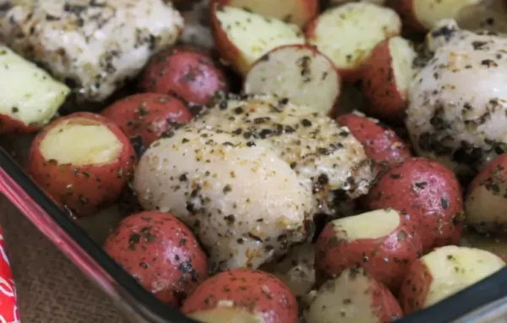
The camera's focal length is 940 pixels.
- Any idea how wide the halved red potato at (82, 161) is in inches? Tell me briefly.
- About 1.8 inches.
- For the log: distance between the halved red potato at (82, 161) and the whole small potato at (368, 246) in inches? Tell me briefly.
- Roughly 5.1 inches.
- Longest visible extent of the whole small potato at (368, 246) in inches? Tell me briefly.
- Best guess, 1.7 inches.
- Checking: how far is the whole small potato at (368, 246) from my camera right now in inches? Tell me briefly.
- Depth: 14.5 inches.
